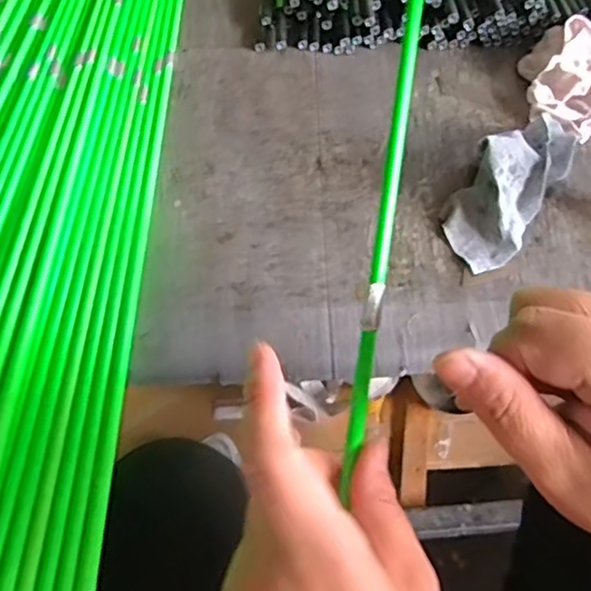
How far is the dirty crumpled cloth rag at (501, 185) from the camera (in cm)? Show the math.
Edge pixels: (549, 116), (461, 261)
Physical size ~ 11.6 cm
Size in pixels = sqrt((549 - 461)**2 + (261 - 116)**2) = 170 px
Focal length ~ 640 px
Depth = focal length * physical size / size in pixels = 640 * 11.6 / 170 = 43.7 cm
